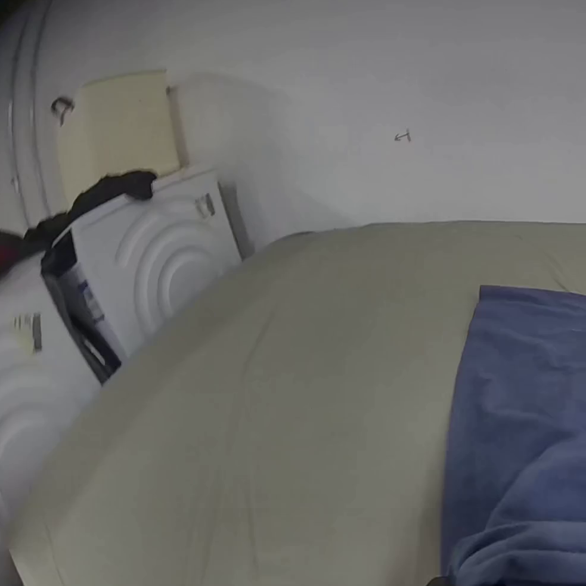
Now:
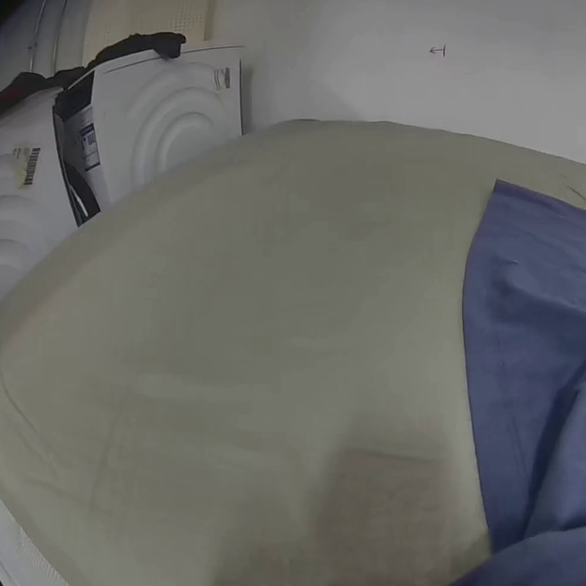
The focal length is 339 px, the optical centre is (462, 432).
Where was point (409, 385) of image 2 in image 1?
out of view
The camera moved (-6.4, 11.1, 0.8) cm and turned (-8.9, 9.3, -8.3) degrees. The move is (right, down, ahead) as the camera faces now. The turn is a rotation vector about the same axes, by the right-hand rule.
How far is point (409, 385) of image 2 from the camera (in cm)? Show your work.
Match in image 1: out of view, so can't triangulate
Depth ≈ 16.1 cm
